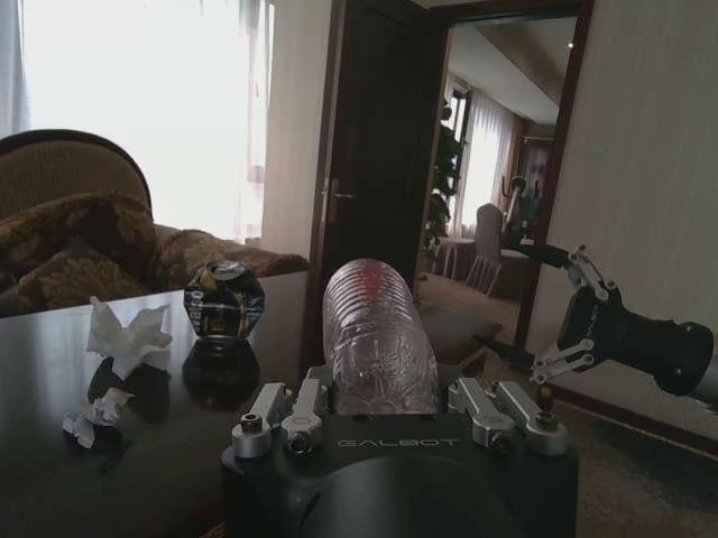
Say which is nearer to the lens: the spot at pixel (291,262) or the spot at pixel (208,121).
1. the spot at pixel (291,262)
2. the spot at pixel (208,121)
1
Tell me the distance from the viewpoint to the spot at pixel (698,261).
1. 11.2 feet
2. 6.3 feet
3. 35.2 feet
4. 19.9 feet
2
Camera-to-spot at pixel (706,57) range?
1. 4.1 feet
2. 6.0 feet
2
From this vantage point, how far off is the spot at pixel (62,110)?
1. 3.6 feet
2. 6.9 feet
2
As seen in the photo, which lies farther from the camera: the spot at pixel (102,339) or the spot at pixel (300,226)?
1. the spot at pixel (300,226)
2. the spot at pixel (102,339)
1
